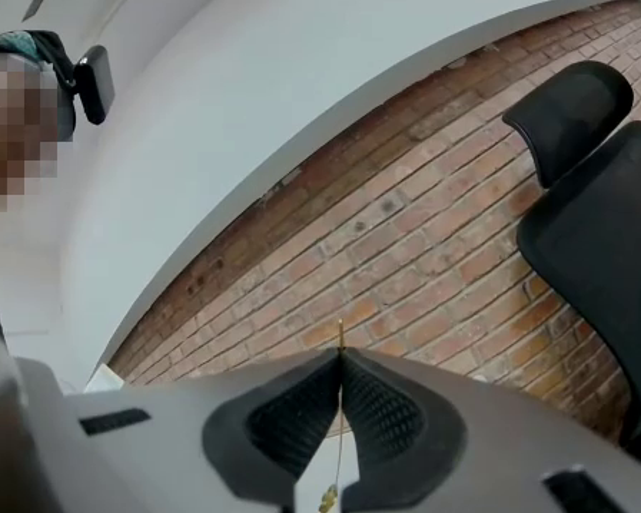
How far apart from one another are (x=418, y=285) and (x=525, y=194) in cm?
35.4

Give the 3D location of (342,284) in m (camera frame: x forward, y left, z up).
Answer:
(0.547, -0.056, -0.072)

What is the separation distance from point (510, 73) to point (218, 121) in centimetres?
91.4

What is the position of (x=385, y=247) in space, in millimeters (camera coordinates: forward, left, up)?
(509, -158, 22)

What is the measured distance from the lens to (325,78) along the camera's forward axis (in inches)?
17.32

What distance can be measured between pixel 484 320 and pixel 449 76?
676mm

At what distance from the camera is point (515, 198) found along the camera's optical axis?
0.388 meters

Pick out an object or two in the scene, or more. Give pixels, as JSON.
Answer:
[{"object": "handle", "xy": [339, 446]}]

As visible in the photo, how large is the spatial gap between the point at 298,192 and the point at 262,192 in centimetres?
10.3

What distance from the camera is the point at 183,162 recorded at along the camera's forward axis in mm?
627

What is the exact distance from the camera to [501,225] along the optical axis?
1.317 feet

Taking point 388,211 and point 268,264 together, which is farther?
point 268,264

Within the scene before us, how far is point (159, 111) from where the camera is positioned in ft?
2.574

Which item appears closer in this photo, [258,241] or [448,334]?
[448,334]

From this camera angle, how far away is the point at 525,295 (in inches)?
14.60

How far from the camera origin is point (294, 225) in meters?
0.612

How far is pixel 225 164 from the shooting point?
0.543m

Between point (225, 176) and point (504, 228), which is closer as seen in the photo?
point (504, 228)
